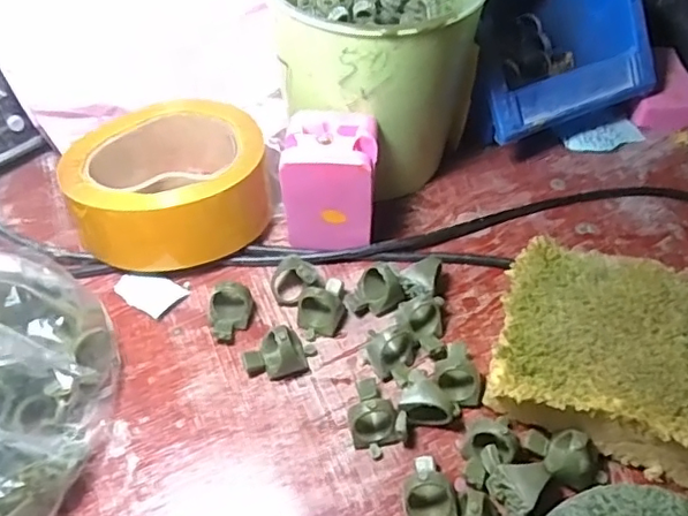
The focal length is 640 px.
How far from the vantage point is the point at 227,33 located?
40.4 cm

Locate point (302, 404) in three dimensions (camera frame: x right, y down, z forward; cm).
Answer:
(-2.0, 6.9, 30.2)

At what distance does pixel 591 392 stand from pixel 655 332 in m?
0.044

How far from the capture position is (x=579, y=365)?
27.2 cm

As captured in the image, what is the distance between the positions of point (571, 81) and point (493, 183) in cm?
7.8

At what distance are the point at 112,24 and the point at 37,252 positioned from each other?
14.5 cm

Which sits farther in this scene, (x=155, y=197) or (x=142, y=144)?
(x=142, y=144)

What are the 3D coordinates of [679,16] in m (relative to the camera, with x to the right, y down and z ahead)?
(0.244, -0.176, 0.469)

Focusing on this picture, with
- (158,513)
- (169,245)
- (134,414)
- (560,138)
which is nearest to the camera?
(158,513)

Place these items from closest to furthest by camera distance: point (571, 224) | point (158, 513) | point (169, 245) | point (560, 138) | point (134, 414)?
point (158, 513)
point (134, 414)
point (169, 245)
point (571, 224)
point (560, 138)

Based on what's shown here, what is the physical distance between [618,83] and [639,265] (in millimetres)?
163

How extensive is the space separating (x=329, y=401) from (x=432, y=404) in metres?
0.052

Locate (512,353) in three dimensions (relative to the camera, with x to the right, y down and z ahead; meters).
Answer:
(0.073, 0.041, 0.280)

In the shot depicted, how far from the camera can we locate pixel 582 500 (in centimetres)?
25.6

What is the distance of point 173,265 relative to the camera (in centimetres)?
35.1

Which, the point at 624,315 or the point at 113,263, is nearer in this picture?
the point at 624,315

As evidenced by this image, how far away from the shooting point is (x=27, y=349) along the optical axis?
0.273 m

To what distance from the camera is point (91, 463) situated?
0.924 feet

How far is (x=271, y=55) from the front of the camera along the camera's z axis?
41.3 cm

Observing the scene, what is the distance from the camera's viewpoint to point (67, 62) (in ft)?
1.219

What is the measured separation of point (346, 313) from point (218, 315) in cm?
6.5

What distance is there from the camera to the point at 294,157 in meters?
0.309

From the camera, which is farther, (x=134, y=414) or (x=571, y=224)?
(x=571, y=224)
